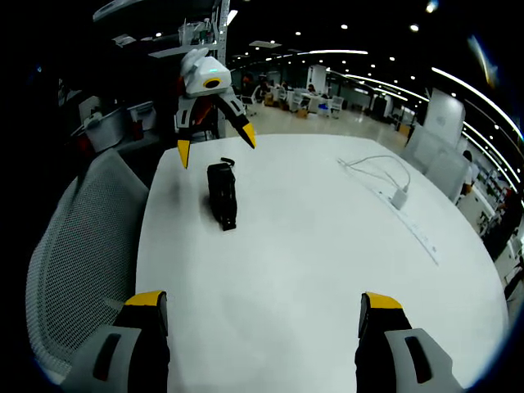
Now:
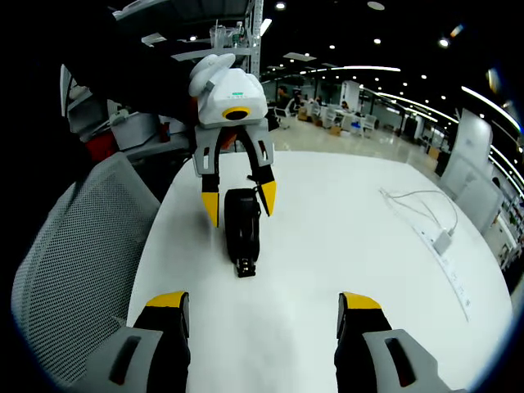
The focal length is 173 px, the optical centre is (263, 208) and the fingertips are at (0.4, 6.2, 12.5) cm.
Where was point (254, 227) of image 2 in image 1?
[231, 189]
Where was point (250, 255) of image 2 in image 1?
[231, 212]
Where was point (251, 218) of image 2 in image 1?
[229, 183]
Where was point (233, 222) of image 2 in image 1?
[216, 188]
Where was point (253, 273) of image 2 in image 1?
[234, 226]
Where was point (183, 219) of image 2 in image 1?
[172, 197]
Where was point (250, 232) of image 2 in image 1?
[229, 192]
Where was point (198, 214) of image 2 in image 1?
[184, 192]
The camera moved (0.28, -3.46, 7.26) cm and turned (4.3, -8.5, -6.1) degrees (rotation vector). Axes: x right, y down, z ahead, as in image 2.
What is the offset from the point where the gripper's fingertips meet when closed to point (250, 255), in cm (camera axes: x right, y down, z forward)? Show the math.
Same point in image 1: (231, 212)
Lens distortion: small
Without the rotation = (231, 212) rotated by (-4.3, 8.5, 6.1) degrees = (256, 223)
Shift in y = 223 − 255 = -32 px
Pixels from centre = 223 − 208 = 15 px
Depth = (focal length × move down − pixels from centre × move ahead) ÷ shift = (173 × (-3.46) − 15 × 7.26) ÷ (-32) = (-598.58 − 108.9) ÷ (-32) = -707.48 ÷ (-32) = 22.1 cm
Right of the camera ≈ -1.7 cm
Down from the camera ≈ 6.2 cm
Offset = (right, down, depth) − fingertips = (-1.7, 6.2, 22.1) − (0.4, 6.2, 12.5) = (-2.1, 0.0, 9.6) cm
Between the fingers? no
